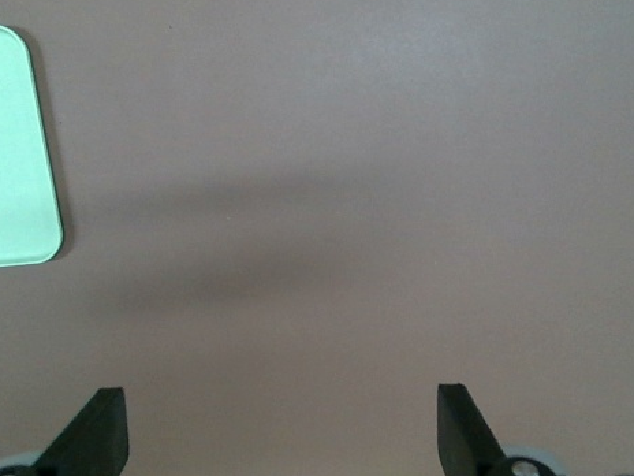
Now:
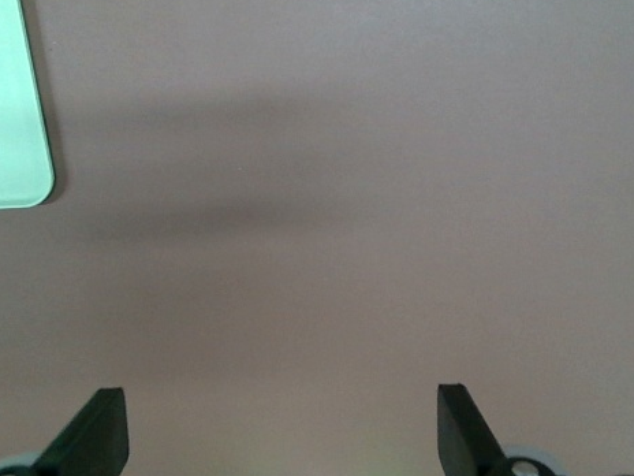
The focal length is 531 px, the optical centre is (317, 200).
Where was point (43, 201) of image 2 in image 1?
[52, 257]
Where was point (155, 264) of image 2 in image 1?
[155, 312]
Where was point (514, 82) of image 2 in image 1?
[468, 128]
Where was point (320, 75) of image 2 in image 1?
[295, 132]
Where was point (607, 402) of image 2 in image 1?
[596, 428]
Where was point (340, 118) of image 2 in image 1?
[316, 168]
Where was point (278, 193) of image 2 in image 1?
[264, 240]
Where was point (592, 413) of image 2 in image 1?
[583, 440]
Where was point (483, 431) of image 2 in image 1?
on the gripper
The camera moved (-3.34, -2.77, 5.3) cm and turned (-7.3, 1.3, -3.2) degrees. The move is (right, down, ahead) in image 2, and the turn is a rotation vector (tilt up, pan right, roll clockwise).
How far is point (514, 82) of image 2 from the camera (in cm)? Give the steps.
In image 1: (468, 128)
Lens distortion: small
Without the rotation = (468, 128) rotated by (7.3, -1.3, 3.2) degrees = (464, 67)
Parallax in x = 464 - 514 = -50 px
Pixels from centre = 464 - 317 = 147 px
Depth = (focal length · move right - pixels from centre · move ahead) / parallax = (531 · (-3.34) - 147 · 5.3) / (-50) = (-1773.54 - 779.1) / (-50) = -2552.64 / (-50) = 51.1 cm
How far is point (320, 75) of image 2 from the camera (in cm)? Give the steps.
In image 1: (295, 132)
Lens distortion: small
Without the rotation = (295, 132) rotated by (7.3, -1.3, 3.2) degrees = (288, 60)
Parallax in x = 288 - 320 = -32 px
Pixels from centre = 288 - 317 = -29 px
Depth = (focal length · move right - pixels from centre · move ahead) / parallax = (531 · (-3.34) - (-29) · 5.3) / (-32) = (-1773.54 - (-153.7)) / (-32) = -1619.84 / (-32) = 50.6 cm
